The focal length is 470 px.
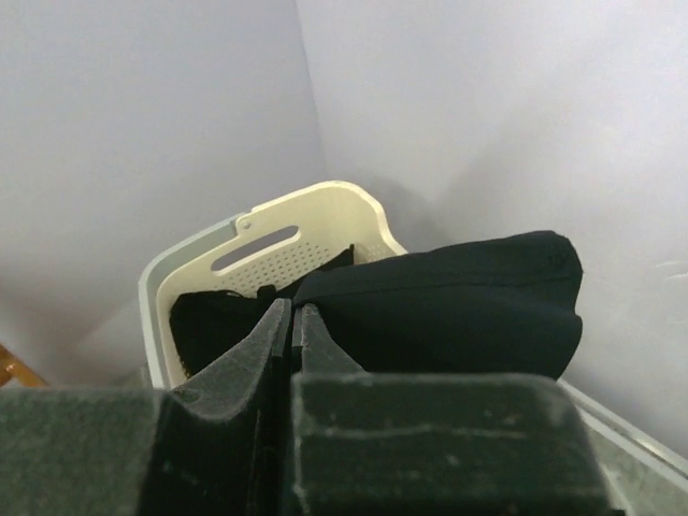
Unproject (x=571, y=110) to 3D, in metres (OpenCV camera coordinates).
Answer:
(0.181, -0.118, 0.383)

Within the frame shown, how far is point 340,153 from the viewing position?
2.178 ft

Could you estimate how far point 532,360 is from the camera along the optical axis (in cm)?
16.2

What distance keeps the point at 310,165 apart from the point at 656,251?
17.28 inches

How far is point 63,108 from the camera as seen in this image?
0.426 m

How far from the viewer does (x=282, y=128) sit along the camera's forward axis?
61.9 centimetres

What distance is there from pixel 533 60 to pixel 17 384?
0.547 m

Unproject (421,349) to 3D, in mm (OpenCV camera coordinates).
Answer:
(25, 30, 156)

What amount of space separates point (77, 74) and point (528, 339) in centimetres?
45.4

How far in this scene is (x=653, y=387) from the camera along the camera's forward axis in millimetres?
494

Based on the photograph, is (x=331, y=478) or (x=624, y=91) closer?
(x=331, y=478)

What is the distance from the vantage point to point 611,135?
37.2cm

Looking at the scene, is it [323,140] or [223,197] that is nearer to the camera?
[223,197]

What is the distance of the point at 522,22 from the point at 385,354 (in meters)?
0.328

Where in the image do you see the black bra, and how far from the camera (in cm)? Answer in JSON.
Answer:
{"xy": [453, 302], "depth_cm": 15.7}

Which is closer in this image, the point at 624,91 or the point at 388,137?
the point at 624,91

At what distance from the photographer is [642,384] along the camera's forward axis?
0.503 metres

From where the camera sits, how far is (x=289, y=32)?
559 mm

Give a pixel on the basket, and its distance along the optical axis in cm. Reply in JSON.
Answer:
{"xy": [161, 280], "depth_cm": 48.2}
